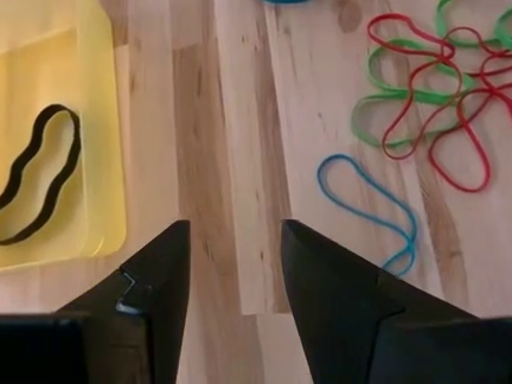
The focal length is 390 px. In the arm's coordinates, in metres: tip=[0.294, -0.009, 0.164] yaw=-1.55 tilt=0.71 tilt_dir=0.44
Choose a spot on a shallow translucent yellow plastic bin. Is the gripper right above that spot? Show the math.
Shallow translucent yellow plastic bin: pixel (13, 50)
Where the gripper would land: (305, 268)
Error right in the image ≈ -0.289 m
Error up in the image ≈ 0.231 m
Image right, in the arm's axes = (cos(yaw), sin(yaw)) = (cos(-1.55), sin(-1.55)) = (0.021, -1.000)
Image up, in the arm's axes = (-sin(yaw), cos(yaw)) = (1.000, 0.021)
Move = error right × image right + error up × image up = -0.289 × (0.021, -1.000) + 0.231 × (1.000, 0.021) = (0.225, 0.294) m
Target = tip + move = (0.294, -0.009) + (0.225, 0.294) = (0.519, 0.285) m
Distance to move = √(0.225² + 0.294²) = 0.370 m
Lined up (within 0.02 m)? 0.370 ≥ 0.02, so no
